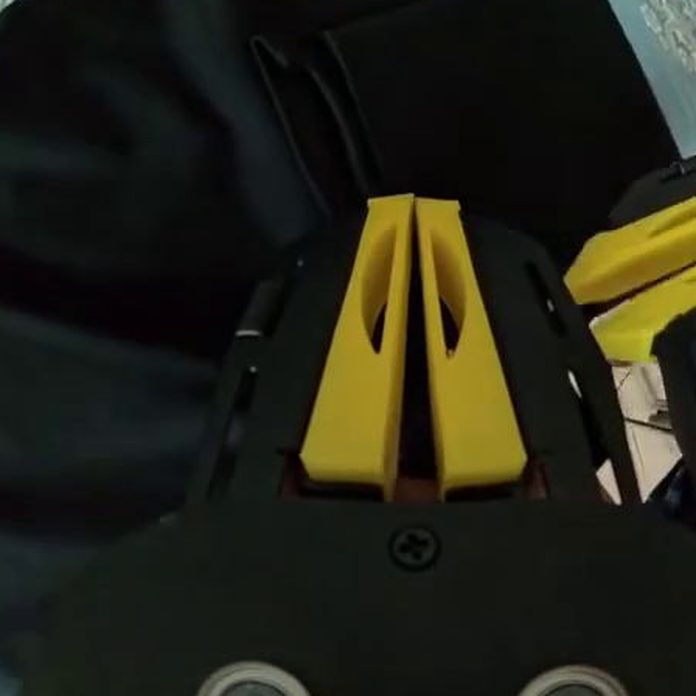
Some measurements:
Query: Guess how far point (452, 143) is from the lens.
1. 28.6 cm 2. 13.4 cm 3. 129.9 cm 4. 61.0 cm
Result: 1.
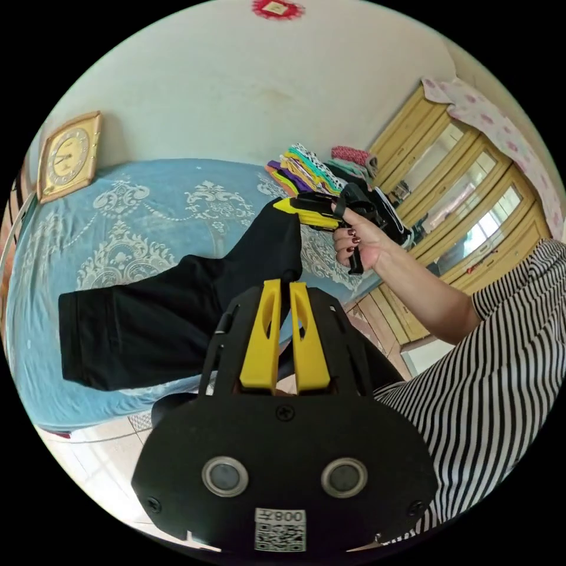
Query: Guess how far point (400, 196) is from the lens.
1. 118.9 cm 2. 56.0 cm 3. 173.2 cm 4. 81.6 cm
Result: 3.
